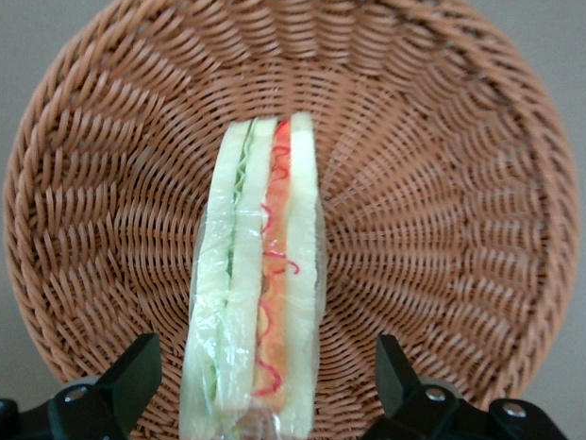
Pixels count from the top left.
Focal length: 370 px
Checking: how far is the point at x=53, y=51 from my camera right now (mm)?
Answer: 220 mm.
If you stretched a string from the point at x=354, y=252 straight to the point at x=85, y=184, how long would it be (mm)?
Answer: 163 mm.
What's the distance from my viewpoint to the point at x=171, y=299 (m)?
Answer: 0.238 m.
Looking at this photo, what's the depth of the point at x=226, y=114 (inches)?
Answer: 8.5 in.
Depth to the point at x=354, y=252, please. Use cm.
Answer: 22.9 cm.
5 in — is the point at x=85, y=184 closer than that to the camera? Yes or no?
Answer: No.
